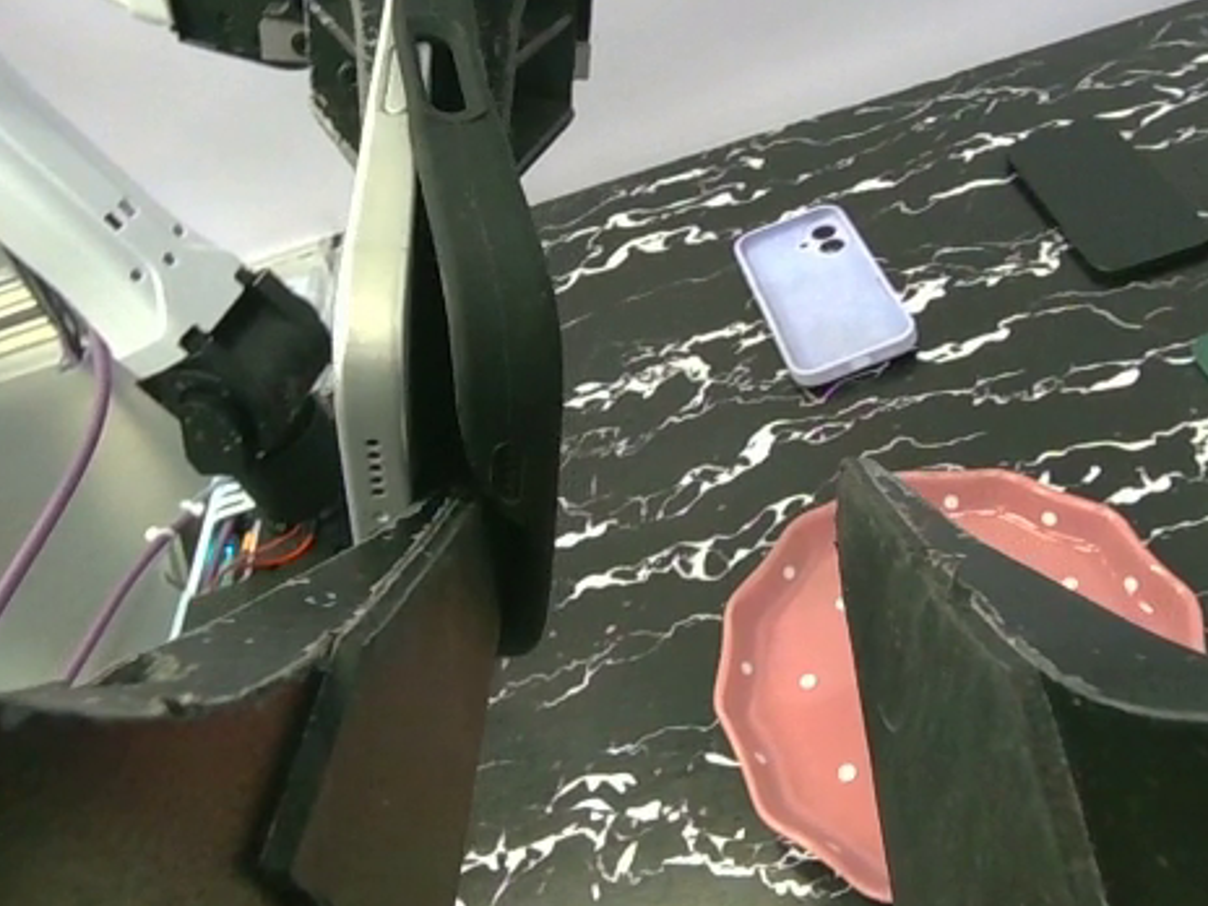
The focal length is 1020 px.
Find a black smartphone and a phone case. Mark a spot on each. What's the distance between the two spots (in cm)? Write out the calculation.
Black smartphone: pixel (1131, 227), depth ≈ 59.8 cm
Phone case: pixel (837, 316), depth ≈ 60.8 cm
Offset across the image ≈ 18.0 cm
Depth offset = 60.8 − 59.8 = 1.0 cm
Straight-line distance = √(offset across the image² + depth offset²) = √(18.0² + 1.0²) = 18.0 cm
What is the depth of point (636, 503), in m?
0.55
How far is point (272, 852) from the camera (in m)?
0.07
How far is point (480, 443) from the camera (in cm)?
11.3
